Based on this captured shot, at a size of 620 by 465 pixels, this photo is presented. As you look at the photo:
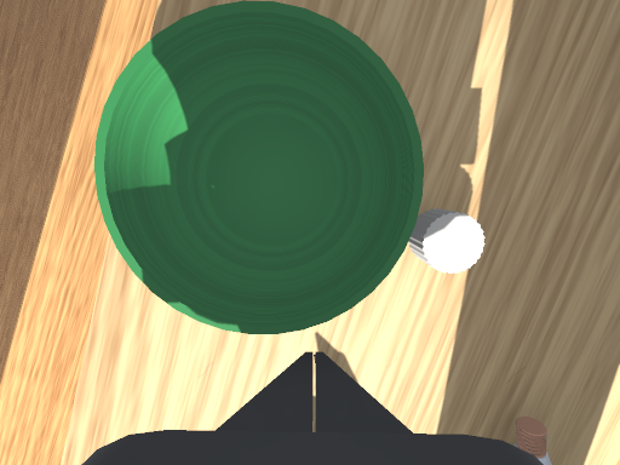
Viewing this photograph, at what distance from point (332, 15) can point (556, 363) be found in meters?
0.19

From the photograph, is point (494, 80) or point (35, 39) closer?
point (494, 80)

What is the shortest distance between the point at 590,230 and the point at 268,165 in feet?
0.48

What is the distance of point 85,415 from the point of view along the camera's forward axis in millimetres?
150

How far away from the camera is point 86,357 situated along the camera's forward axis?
0.15m

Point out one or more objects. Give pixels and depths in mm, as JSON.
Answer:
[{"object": "cap", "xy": [447, 240], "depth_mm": 122}, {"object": "bulb", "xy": [532, 438], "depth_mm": 140}, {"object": "bowl", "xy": [258, 167], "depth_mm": 130}]

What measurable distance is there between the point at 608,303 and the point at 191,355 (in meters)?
0.20

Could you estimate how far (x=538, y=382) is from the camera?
6.00 inches

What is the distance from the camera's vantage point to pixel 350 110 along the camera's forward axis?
0.12 metres

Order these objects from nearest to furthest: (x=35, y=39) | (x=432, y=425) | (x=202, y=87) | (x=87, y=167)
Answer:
(x=202, y=87)
(x=87, y=167)
(x=432, y=425)
(x=35, y=39)

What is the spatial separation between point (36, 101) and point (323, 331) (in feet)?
4.27

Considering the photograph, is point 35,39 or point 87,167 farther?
point 35,39

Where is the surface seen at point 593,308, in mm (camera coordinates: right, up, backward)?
(133, -36, -147)

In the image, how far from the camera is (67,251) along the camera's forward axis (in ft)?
0.45

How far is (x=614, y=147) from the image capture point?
0.14m

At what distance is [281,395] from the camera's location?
0.10 metres

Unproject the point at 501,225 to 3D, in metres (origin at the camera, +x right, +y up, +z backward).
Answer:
(0.086, 0.003, -0.140)

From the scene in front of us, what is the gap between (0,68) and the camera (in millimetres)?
975
